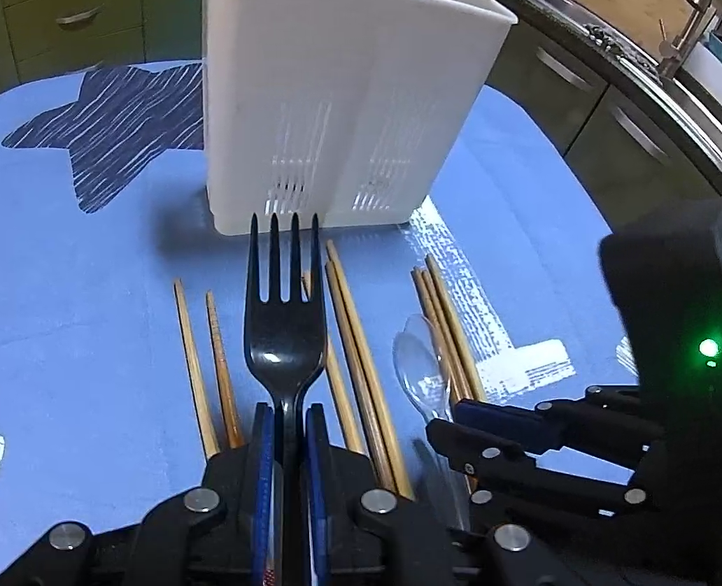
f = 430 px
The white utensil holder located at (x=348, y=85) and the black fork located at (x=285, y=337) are 4.7 in apart.
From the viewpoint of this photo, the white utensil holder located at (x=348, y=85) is 7.0 in away.
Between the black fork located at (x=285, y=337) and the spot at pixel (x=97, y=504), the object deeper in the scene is the spot at pixel (x=97, y=504).
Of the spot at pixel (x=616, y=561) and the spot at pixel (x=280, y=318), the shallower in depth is the spot at pixel (x=616, y=561).
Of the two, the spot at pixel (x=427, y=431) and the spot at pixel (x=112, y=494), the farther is the spot at pixel (x=427, y=431).
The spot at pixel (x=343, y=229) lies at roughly 10.8 in from the camera.
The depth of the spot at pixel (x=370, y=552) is 2.5 in.
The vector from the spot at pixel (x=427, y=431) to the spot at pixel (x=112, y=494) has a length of 5.9 in.
